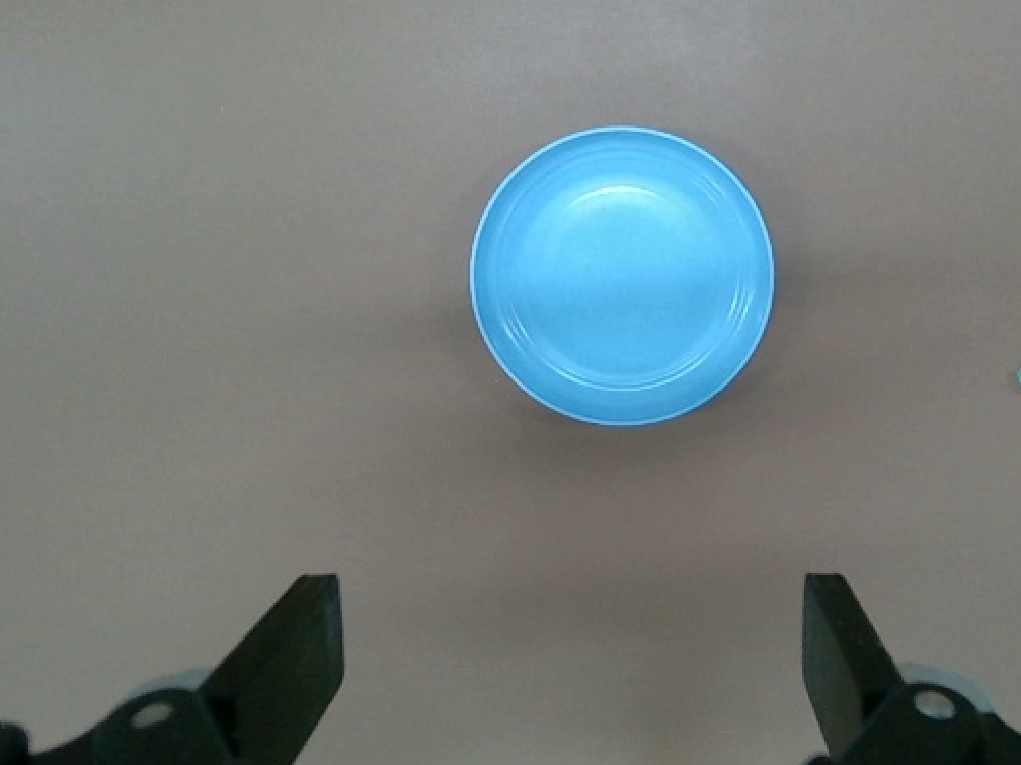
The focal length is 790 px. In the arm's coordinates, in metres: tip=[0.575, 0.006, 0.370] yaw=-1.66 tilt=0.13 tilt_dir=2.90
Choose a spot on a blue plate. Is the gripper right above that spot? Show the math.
Blue plate: pixel (622, 276)
Where the gripper would land: (619, 268)
Offset right in the image ≈ 0.003 m
Offset up in the image ≈ -0.006 m
Image right, in the arm's axes = (cos(yaw), sin(yaw)) = (cos(-1.66), sin(-1.66)) = (-0.089, -0.996)
Image up, in the arm's axes = (-sin(yaw), cos(yaw)) = (0.996, -0.089)
Move = offset right × image right + offset up × image up = 0.003 × (-0.089, -0.996) + (-0.006) × (0.996, -0.089) = (-0.006, -0.002) m
Target = tip + move = (0.575, 0.006) + (-0.006, -0.002) = (0.569, 0.004) m
Length of the move = √((-0.006)² + (-0.002)²) = 0.006 m
Lined up (within 0.02 m)? 0.006 < 0.02, so yes
